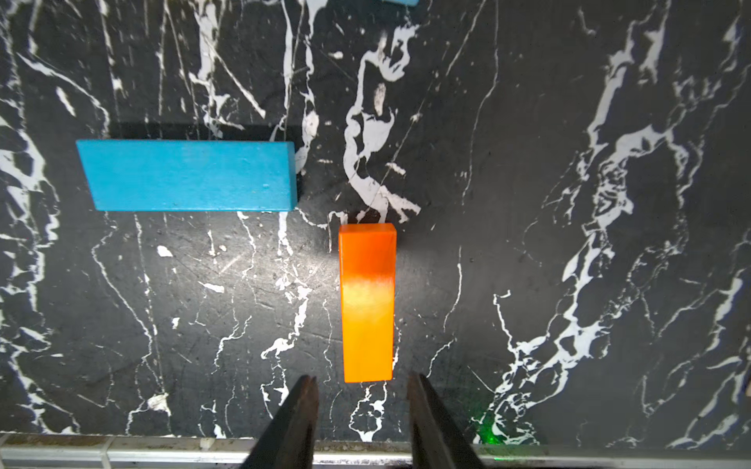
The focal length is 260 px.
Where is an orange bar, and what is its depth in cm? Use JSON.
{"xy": [366, 241], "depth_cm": 12.4}
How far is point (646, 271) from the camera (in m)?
0.159
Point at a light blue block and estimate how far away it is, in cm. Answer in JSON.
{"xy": [142, 174], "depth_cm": 11.5}
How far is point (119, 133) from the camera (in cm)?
12.3
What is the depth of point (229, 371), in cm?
16.6
